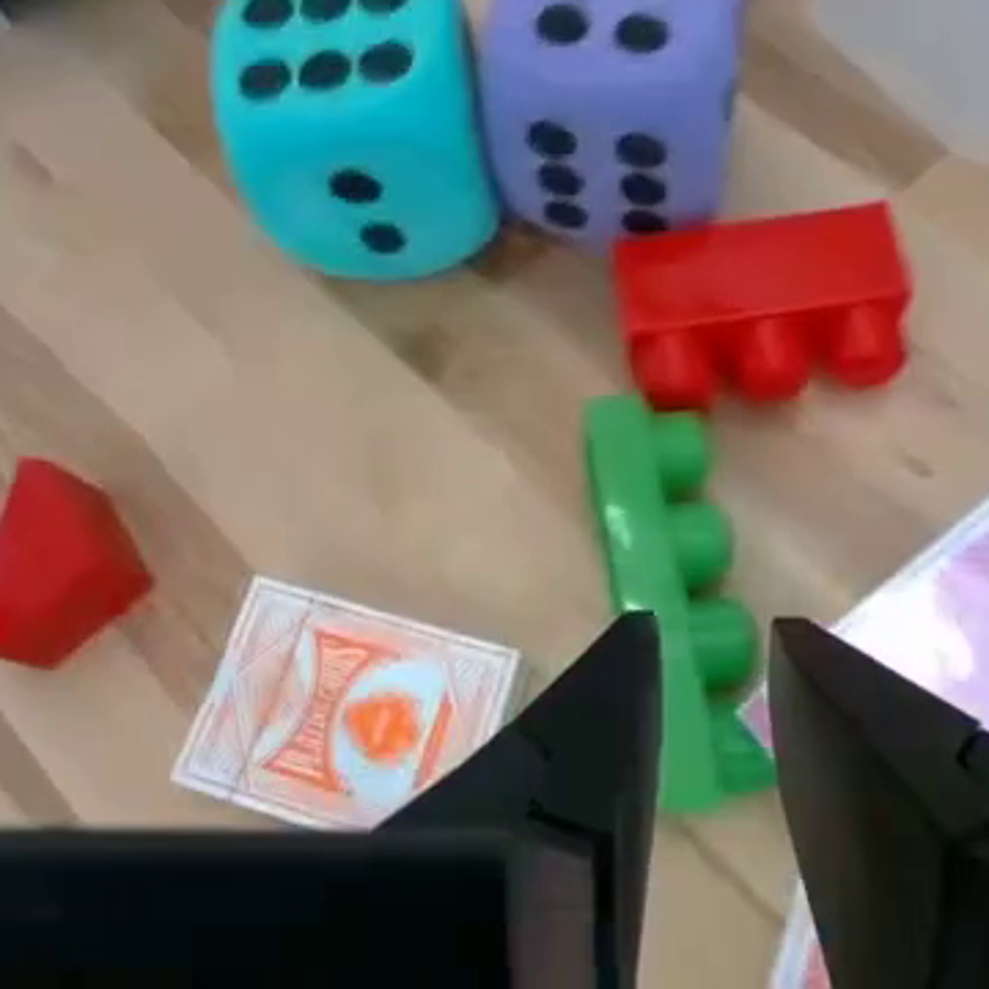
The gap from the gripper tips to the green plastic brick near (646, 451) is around seventeen centimetres.
